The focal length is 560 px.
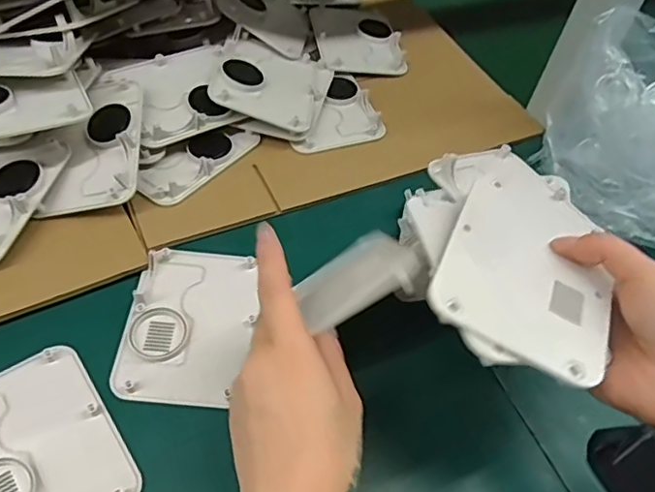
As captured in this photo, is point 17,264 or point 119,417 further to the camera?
point 17,264

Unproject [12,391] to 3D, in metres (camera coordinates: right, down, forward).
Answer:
(-0.211, 0.098, 0.371)

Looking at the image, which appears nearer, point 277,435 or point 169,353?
point 277,435

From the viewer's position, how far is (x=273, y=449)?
262mm

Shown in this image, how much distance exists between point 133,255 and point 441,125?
0.33 meters

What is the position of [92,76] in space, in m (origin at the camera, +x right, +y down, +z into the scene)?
(-0.215, -0.155, 0.509)

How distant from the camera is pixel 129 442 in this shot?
0.36m

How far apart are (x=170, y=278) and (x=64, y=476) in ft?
0.51

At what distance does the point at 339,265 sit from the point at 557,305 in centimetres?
15.8

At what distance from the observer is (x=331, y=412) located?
0.27 m

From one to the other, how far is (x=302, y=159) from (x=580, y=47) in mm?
280

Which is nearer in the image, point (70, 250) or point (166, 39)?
point (70, 250)

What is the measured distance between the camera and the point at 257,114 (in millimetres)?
506

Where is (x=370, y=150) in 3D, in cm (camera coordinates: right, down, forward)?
(4.2, -9.3, 53.9)

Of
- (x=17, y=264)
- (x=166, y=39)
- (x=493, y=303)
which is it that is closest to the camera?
(x=493, y=303)

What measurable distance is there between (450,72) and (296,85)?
0.19 metres

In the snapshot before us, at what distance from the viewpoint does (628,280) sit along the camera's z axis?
0.30 metres

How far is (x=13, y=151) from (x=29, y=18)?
108 millimetres

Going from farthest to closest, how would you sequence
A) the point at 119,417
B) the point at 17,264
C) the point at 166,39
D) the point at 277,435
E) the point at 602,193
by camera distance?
the point at 166,39 → the point at 602,193 → the point at 17,264 → the point at 119,417 → the point at 277,435

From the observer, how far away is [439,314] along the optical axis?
28.2 centimetres

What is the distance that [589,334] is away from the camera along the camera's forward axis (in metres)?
0.30

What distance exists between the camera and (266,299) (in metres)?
0.29

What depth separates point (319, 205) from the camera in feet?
1.63
